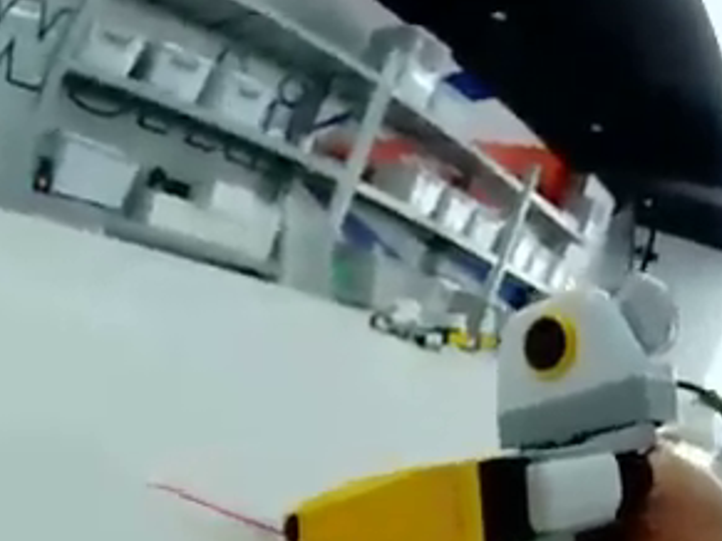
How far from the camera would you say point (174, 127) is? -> Maybe 293.1 cm.
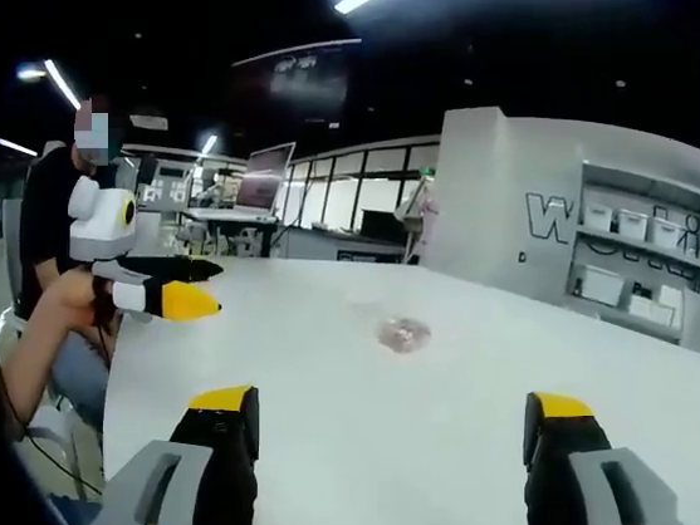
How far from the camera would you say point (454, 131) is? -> Maybe 293.6 cm.
